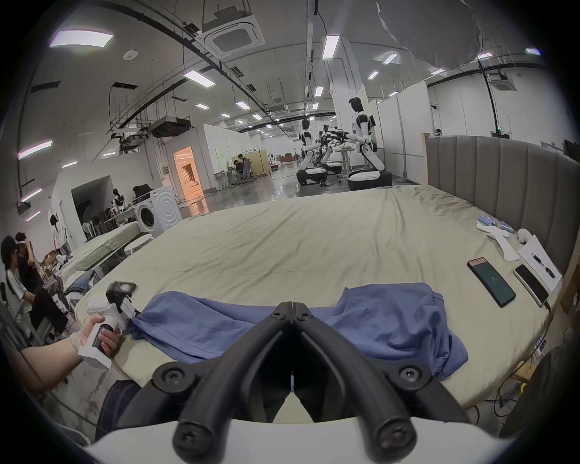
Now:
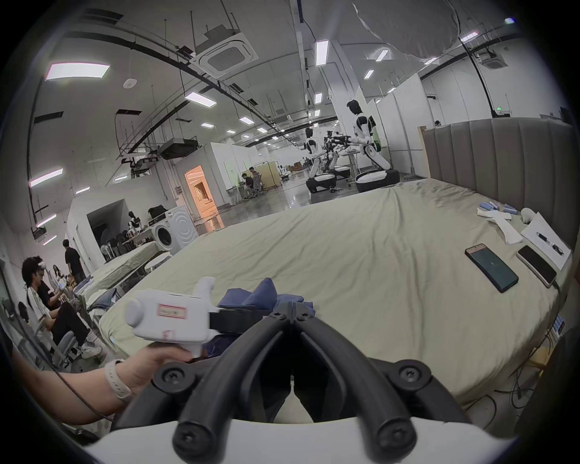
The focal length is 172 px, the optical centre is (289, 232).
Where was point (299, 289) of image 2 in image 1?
[300, 289]
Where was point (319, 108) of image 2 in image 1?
[318, 102]
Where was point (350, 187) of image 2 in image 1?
[341, 183]
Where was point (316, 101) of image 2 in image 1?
[316, 95]
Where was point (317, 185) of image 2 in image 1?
[307, 178]
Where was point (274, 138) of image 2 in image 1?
[268, 126]
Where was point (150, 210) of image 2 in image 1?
[135, 189]
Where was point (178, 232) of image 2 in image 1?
[162, 214]
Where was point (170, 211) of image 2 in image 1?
[155, 191]
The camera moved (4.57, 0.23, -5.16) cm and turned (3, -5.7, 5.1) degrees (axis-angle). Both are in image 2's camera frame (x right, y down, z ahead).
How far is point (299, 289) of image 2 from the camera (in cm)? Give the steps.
Match in image 1: (300, 289)
Lens distortion: small
With the camera's turn undone = (300, 289) rotated by (-3, 5.7, -5.1) degrees = (323, 298)
Parallax in x = 323 - 299 = 24 px
Pixels from centre = 323 - 289 = 34 px
Depth = (focal length * move right - pixels from centre * move ahead) / parallax = (172 * 4.57 - 34 * (-5.16)) / 24 = (786.04 - (-175.44)) / 24 = 961.48 / 24 = 40.1 cm
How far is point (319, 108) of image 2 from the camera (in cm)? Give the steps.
Match in image 1: (318, 102)
Lens distortion: too large to triangulate
Depth ~ 731.3 cm
